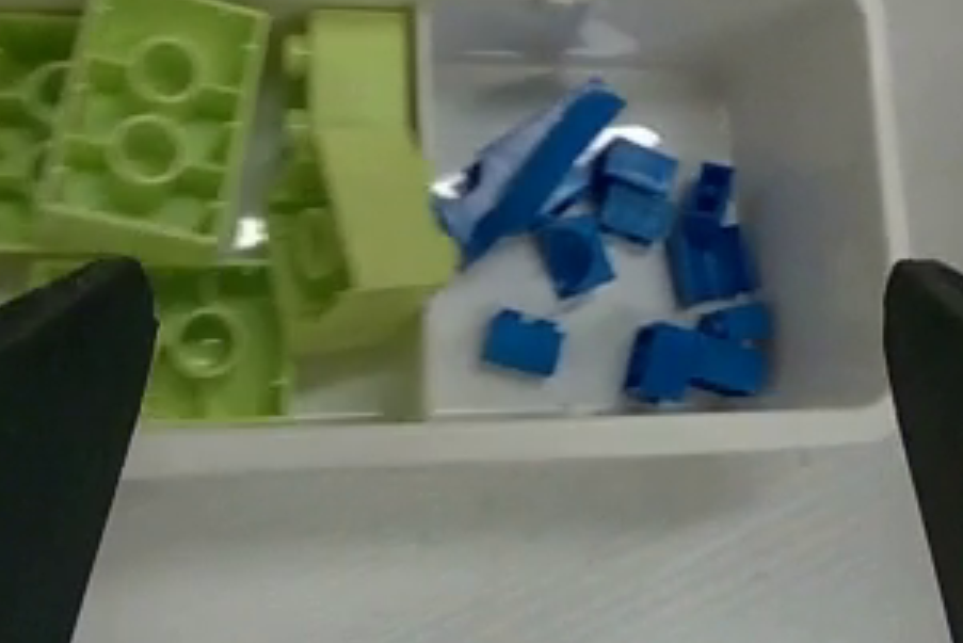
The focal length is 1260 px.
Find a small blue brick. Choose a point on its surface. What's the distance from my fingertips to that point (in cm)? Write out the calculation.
Where the fingertips would meet: pixel (534, 289), depth ≈ 14.9 cm
Small blue brick: pixel (571, 244), depth ≈ 27.1 cm
Ahead = object depth − fingertip depth = 27.1 − 14.9 = 12.2 cm
Right of the fingertips ≈ 0.3 cm
Down from the fingertips ≈ 0.4 cm
Total distance = √(ahead² + right² + down²) = √(12.2² + 0.3² + 0.4²) = 12.2 cm
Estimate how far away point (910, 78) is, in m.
0.324
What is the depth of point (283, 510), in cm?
25.9
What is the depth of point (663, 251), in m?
0.291
